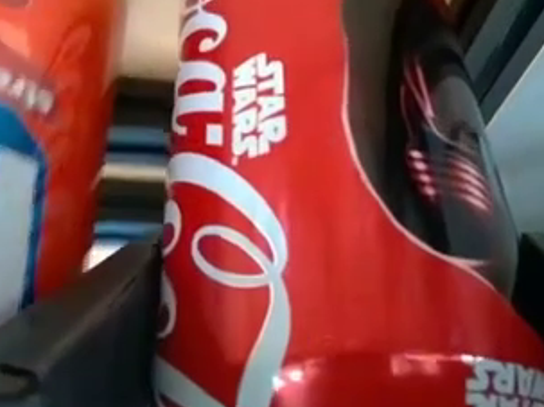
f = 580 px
Prompt: Let me know whether the red can at column 329, row 205 is farther from the camera than 0.06 m. True or false?
Response: True.

Prompt: Any idea how far the surface at column 528, row 404 is from the red can at column 329, row 205? (in meters)
Response: ~0.037 m.

Prompt: Tell me the distance between the camera and the surface at column 268, row 51. (in meters)
Response: ~0.095 m.

Prompt: What is the distance between the camera and the surface at column 51, row 69? (in meters)
Response: ~0.098 m.

Prompt: What's the distance to the surface at column 313, row 85 from the camera position? (in meters)
Response: ~0.090 m.

Prompt: what depth is the surface at column 460, row 58 at
(in meters)
Response: ~0.105 m.

